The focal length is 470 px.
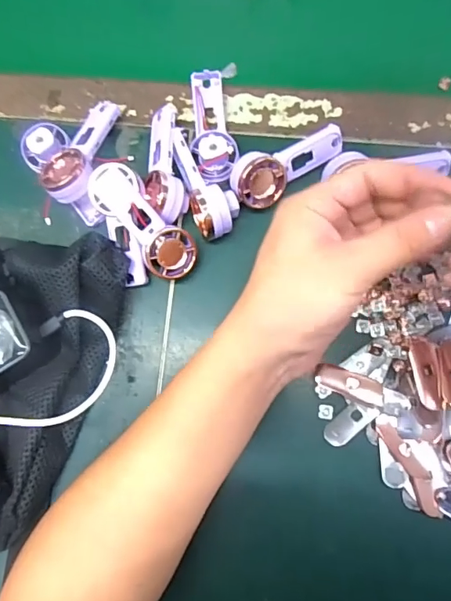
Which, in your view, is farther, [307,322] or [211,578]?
[211,578]

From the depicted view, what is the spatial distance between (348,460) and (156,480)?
159 millimetres

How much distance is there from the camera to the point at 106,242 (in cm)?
35.7

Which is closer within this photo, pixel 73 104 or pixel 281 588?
pixel 281 588

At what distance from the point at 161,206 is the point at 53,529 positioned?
0.759ft

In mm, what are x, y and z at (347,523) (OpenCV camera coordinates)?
(90, 166, 356)

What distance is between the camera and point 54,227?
39.1cm

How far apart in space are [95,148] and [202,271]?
13.0 centimetres

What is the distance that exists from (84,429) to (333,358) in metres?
0.203

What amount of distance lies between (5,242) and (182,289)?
14.6 cm

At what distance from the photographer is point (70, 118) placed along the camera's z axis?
0.410 meters

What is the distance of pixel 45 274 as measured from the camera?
335 mm

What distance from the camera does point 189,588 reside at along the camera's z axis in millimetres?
338

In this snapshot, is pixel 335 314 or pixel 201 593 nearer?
pixel 335 314

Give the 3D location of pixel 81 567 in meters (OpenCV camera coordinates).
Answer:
(-0.084, 0.157, 0.270)

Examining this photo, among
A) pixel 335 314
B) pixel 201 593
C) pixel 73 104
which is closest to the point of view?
pixel 335 314

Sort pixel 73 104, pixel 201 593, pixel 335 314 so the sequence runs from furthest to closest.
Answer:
pixel 73 104, pixel 201 593, pixel 335 314

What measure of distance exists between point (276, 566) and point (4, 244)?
0.323 meters

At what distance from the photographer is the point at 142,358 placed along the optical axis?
37.5cm

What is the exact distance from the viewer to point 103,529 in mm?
273

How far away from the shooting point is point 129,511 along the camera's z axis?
0.273 metres

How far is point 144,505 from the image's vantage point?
0.273 meters

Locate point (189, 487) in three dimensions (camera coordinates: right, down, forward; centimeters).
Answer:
(-2.1, 11.2, 28.0)
